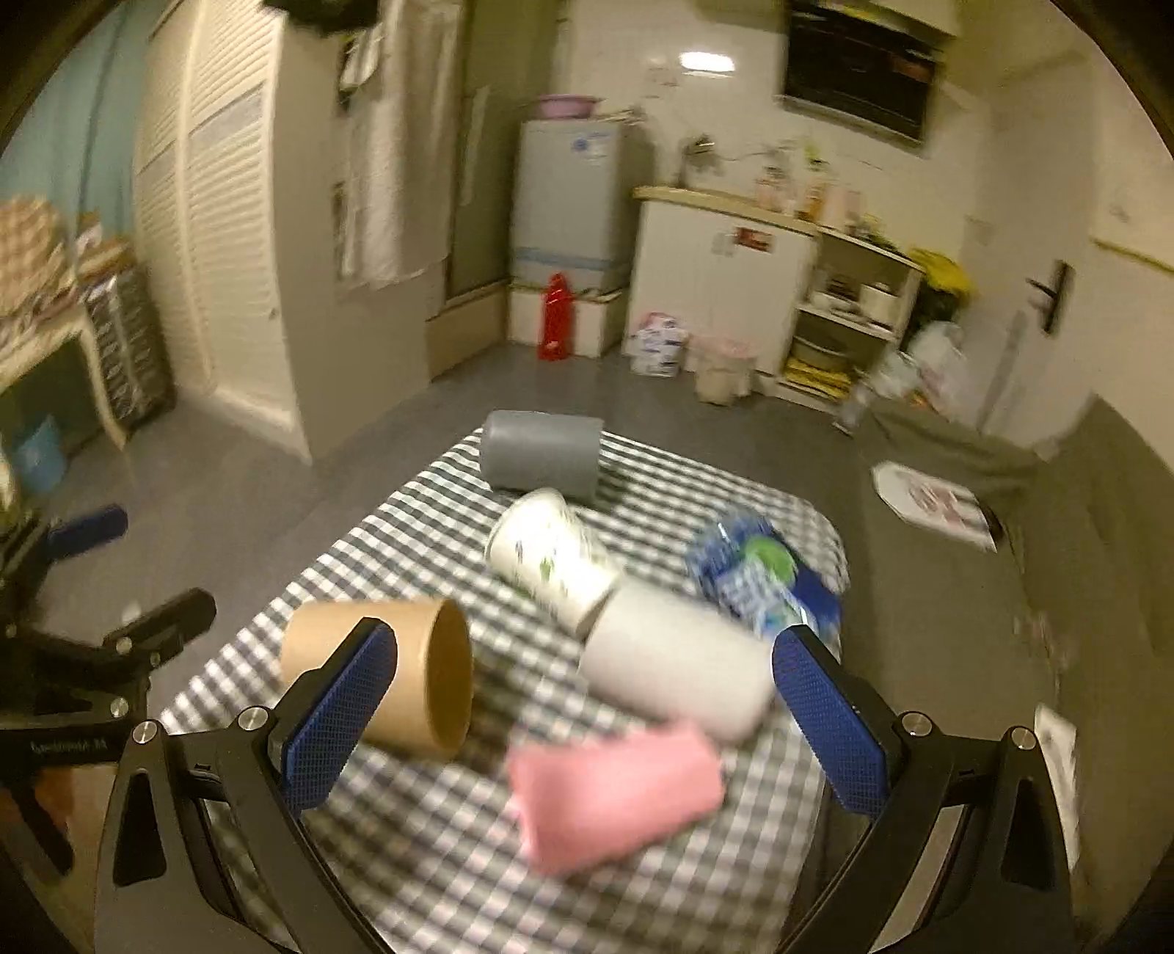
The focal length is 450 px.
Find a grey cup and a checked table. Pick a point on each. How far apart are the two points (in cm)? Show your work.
Grey cup: pixel (541, 459), depth ≈ 37.1 cm
Checked table: pixel (439, 843), depth ≈ 17.3 cm
Difference across the image ≈ 21.3 cm
Depth difference = 37.1 − 17.3 = 19.8 cm
Total distance = √(difference across the image² + depth difference²) = √(21.3² + 19.8²) = 29.1 cm
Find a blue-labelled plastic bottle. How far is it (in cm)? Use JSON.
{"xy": [762, 580], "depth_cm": 27.1}
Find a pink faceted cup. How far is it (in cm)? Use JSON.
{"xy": [615, 785], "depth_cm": 16.6}
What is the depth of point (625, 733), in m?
0.24
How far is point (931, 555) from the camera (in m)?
0.68
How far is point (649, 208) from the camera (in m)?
1.60
